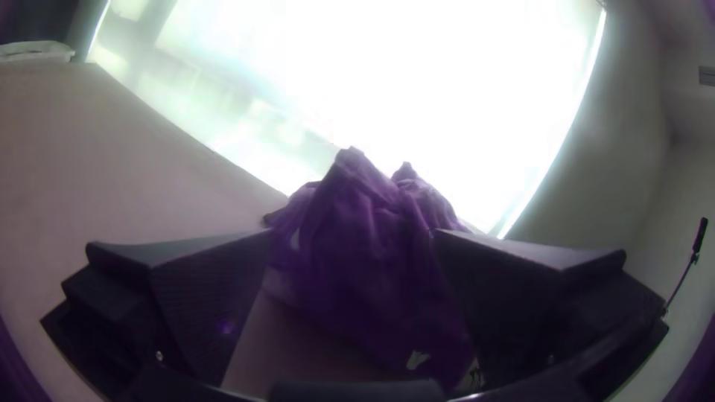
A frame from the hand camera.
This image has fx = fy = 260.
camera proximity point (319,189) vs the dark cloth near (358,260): dark cloth near (358,260)
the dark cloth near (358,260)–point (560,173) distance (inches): 30
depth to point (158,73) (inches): 24
